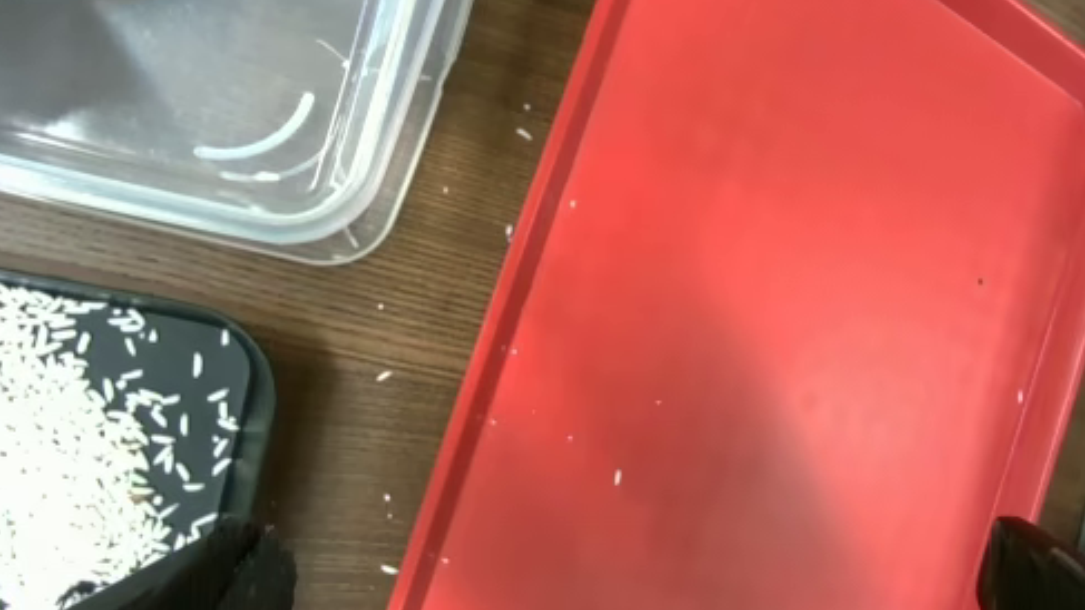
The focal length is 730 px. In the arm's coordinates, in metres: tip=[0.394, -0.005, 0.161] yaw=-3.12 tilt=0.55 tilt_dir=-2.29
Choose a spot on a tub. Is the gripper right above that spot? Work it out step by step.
Tub: at (379, 87)
Going straight down, the gripper lands at: (446, 367)
Error right in the picture: about -0.022 m
Error up in the picture: about 0.093 m
Picture right, in the arm's axes = (cos(yaw), sin(yaw)) = (cos(-3.12), sin(-3.12)) = (-1.000, -0.022)
Picture up, in the arm's axes = (-sin(yaw), cos(yaw)) = (0.022, -1.000)
Move = error right * picture right + error up * picture up = -0.022 * (-1.000, -0.022) + 0.093 * (0.022, -1.000) = (0.024, -0.093) m
Target = tip + move = (0.394, -0.005) + (0.024, -0.093) = (0.418, -0.098) m
Distance to move = sqrt(0.024^2 + (-0.093)^2) = 0.096 m
Lined up (within 0.02 m)? 0.096 >= 0.02, so no
